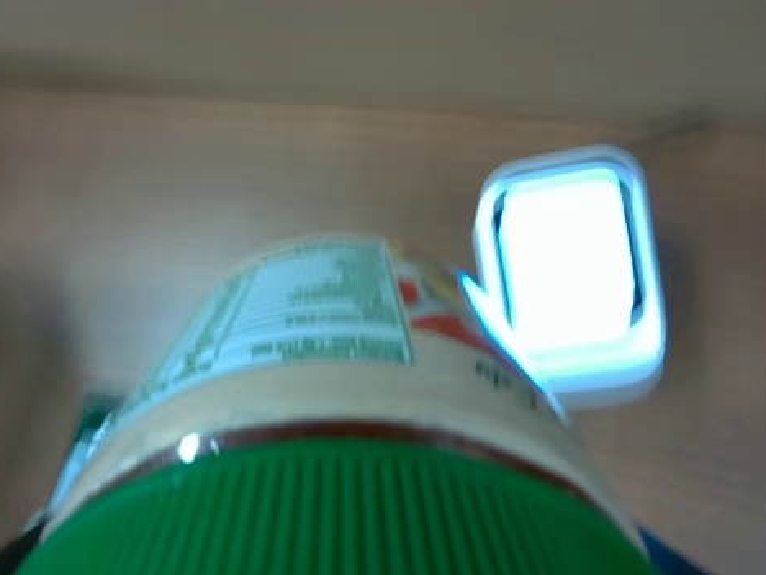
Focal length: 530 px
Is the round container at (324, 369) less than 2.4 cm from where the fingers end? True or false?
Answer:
False
